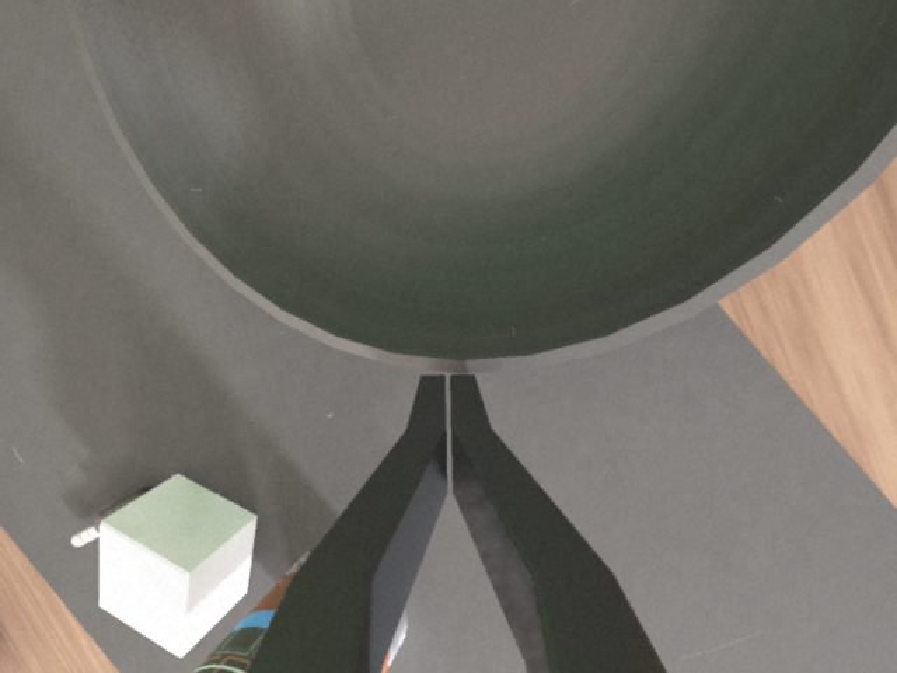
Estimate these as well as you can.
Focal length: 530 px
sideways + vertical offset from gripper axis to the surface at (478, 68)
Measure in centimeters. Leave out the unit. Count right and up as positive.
[+0.9, +6.6]

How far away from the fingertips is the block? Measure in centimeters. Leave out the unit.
13.8

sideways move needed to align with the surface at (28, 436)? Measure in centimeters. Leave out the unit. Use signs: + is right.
-20.6

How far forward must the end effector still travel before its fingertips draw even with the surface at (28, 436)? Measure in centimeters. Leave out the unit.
11.9

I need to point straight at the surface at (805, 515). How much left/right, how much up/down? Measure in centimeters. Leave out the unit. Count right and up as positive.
[+9.6, -4.1]

